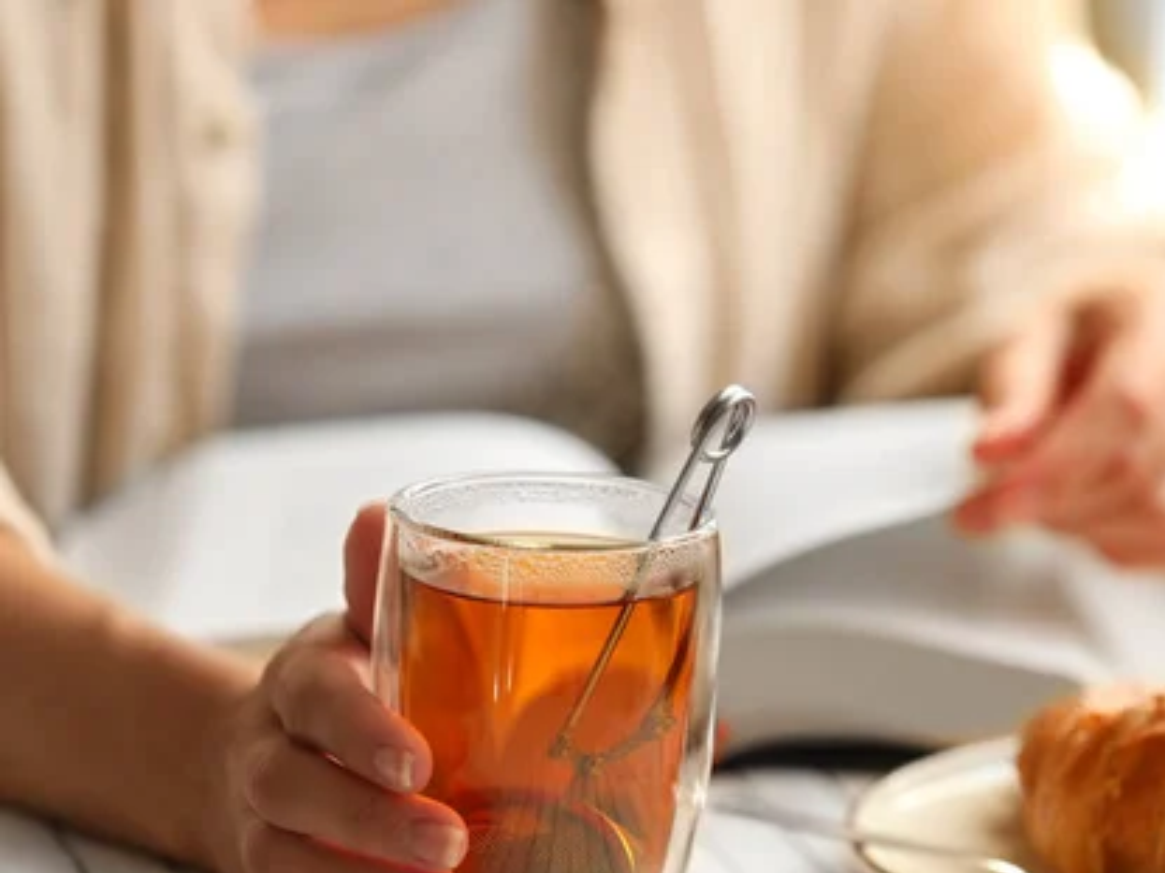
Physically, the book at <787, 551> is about 309 millimeters in length.
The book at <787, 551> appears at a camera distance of 1097 millimeters.
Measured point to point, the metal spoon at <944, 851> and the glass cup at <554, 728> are 132 millimeters apart.
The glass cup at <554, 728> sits 832 millimeters from the camera.
